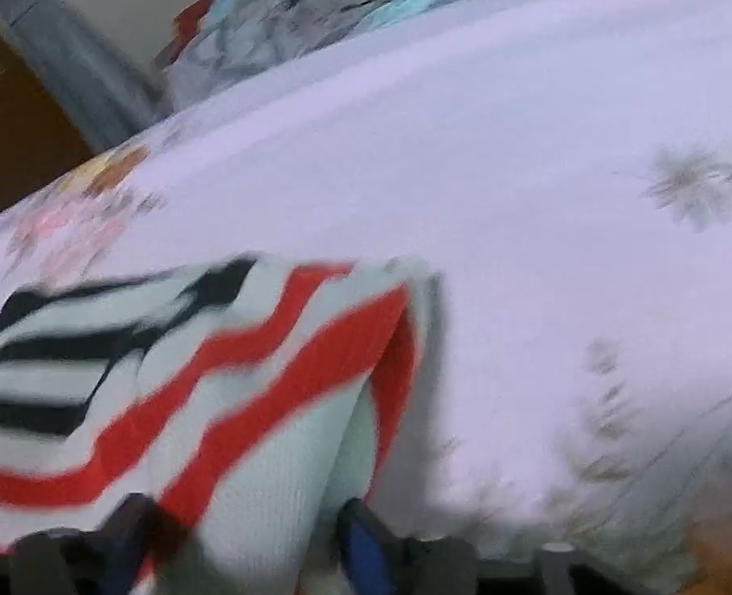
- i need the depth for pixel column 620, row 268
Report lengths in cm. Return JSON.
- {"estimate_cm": 19.4}
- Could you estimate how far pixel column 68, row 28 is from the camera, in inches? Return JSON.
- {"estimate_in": 58.4}
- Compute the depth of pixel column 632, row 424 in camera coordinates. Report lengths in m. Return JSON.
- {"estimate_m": 0.155}
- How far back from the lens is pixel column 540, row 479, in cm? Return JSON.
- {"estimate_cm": 15.7}
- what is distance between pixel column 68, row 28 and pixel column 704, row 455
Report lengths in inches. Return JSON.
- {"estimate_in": 72.7}
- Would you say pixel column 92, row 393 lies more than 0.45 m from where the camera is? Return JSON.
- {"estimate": false}
